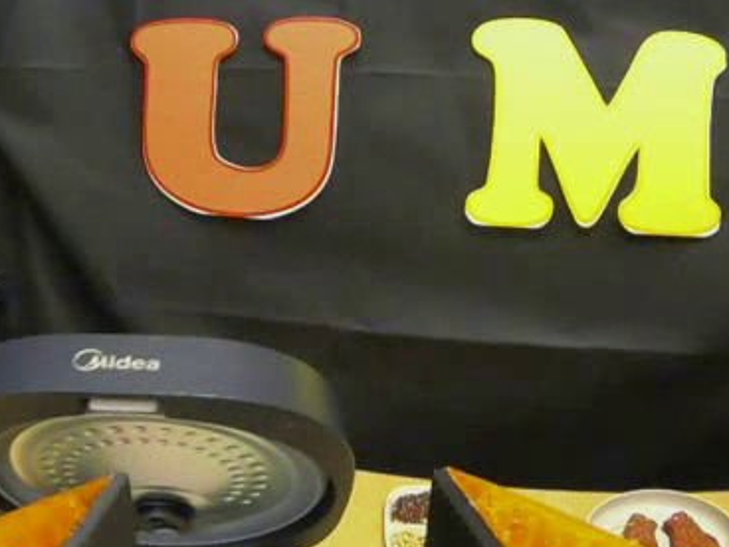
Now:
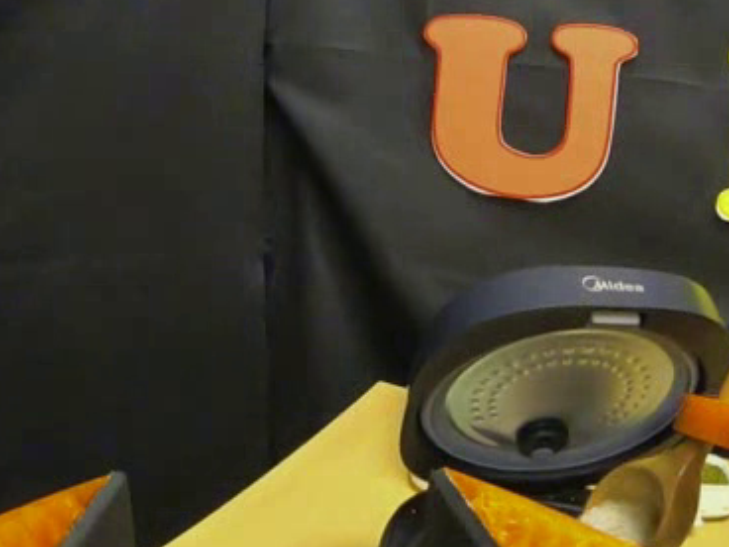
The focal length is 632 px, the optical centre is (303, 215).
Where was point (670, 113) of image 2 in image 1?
[405, 109]
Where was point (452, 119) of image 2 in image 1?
[162, 135]
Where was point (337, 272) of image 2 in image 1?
[66, 306]
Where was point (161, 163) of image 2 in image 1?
out of view
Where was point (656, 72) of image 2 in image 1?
[387, 64]
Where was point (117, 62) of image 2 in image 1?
out of view
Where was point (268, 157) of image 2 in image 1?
out of view
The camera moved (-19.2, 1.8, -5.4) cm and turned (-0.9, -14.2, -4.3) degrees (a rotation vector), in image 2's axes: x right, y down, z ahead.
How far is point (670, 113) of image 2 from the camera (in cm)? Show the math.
Same point in image 1: (405, 109)
Lens distortion: too large to triangulate
Depth ≈ 75.4 cm
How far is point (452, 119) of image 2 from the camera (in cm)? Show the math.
Same point in image 1: (162, 135)
Lens distortion: too large to triangulate
Depth ≈ 90.1 cm
